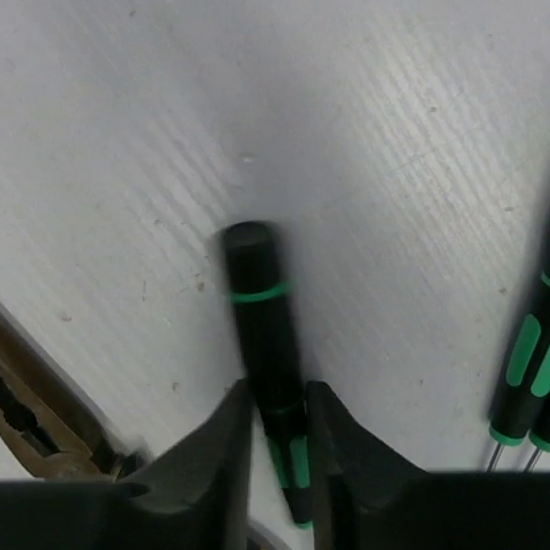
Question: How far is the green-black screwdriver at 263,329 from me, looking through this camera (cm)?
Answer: Around 12.9 cm.

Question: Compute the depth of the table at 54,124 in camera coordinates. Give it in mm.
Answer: It's roughly 118 mm from the lens.

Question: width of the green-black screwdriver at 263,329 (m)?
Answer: 0.014 m, roughly.

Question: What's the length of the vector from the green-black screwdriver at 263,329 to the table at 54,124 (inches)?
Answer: About 2.7 in apart.

